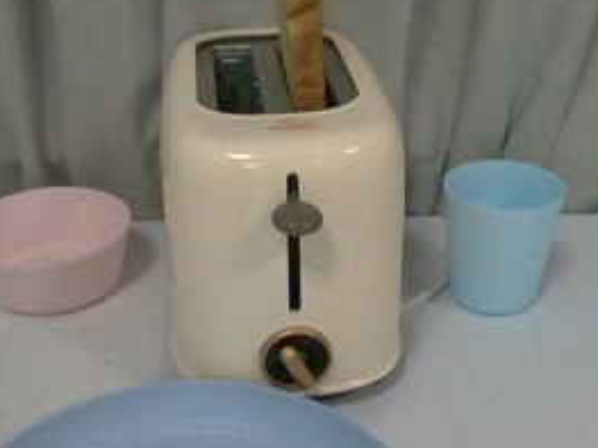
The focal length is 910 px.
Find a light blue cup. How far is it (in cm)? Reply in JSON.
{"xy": [485, 226], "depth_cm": 56.2}
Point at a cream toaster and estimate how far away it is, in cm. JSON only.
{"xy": [283, 196], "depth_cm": 44.7}
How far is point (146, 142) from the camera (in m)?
0.671
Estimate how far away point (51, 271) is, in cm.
59.0
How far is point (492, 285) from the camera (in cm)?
58.5
